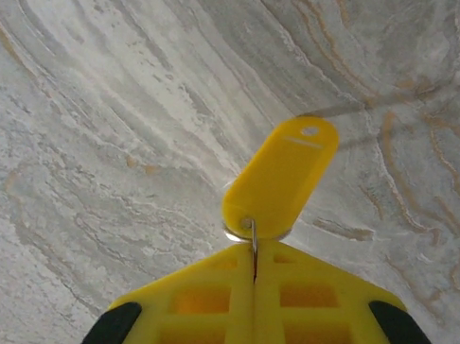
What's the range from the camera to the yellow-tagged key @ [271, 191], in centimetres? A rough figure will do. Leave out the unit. 11
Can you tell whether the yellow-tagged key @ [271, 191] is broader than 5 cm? No
